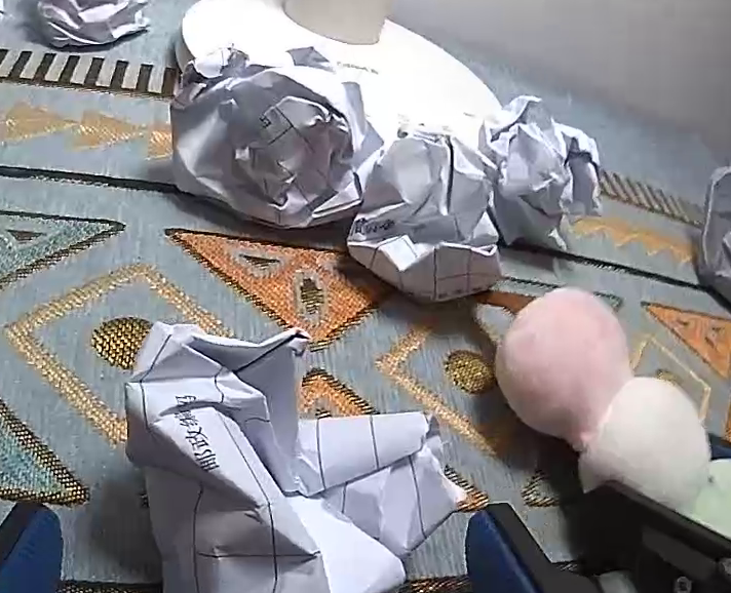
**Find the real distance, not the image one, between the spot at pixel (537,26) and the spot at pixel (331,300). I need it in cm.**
around 29.3 centimeters

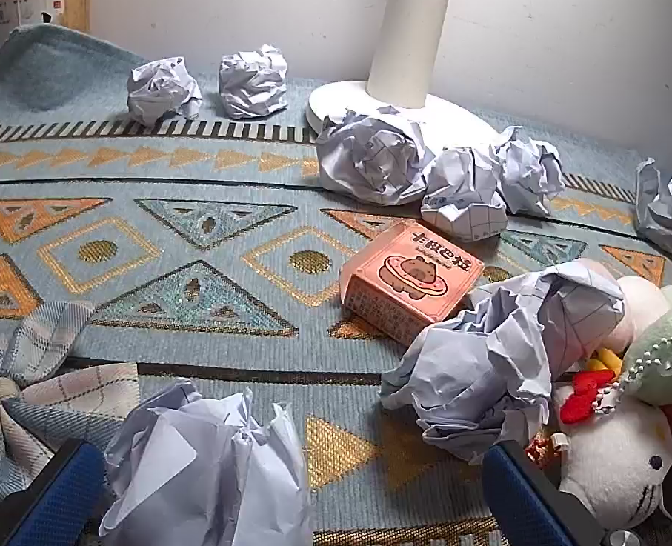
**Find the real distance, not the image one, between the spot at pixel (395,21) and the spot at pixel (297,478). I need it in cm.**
around 32.4 centimeters

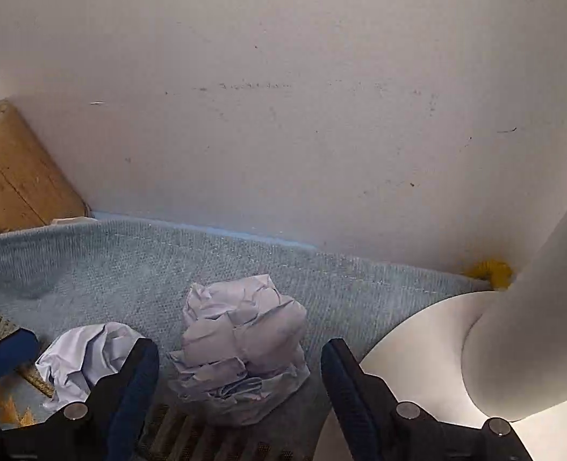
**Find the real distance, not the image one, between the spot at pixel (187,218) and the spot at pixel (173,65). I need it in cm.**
around 9.6 centimeters

